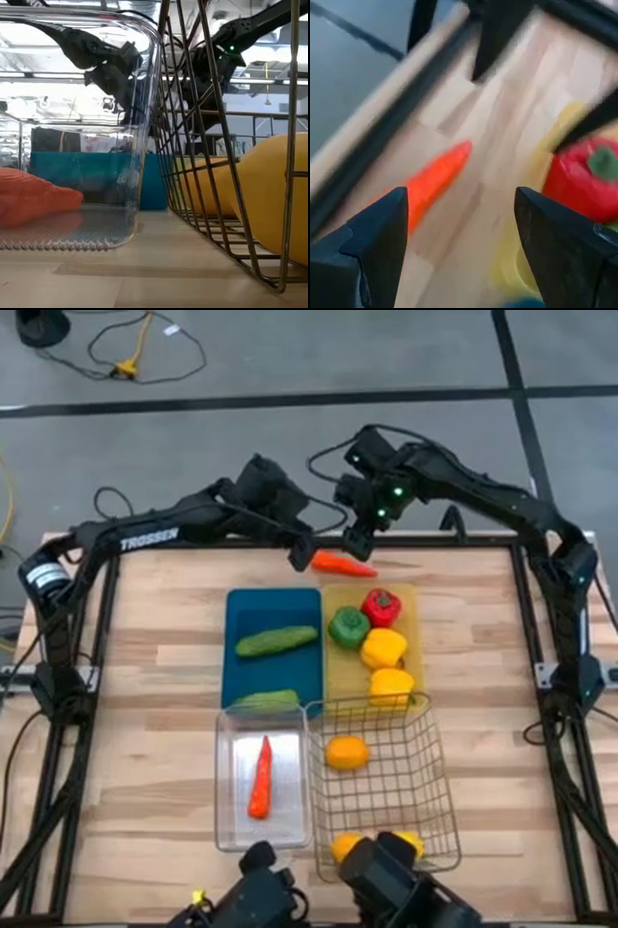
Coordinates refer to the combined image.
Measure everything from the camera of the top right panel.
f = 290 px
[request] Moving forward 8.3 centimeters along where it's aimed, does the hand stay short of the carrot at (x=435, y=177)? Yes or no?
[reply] Yes
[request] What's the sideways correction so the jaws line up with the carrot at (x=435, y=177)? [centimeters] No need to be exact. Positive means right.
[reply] -1
